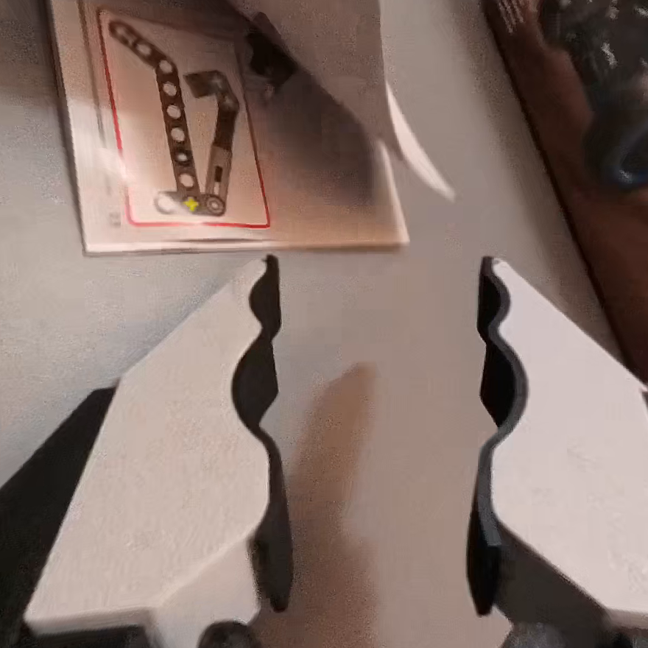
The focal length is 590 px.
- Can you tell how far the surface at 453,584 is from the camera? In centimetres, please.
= 17.7
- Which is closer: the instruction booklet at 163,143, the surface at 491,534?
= surface at 491,534
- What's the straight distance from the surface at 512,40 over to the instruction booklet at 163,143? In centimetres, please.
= 17.5
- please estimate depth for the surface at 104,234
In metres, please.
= 0.153
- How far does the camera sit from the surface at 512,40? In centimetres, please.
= 25.7
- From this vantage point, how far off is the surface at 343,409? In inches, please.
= 6.9
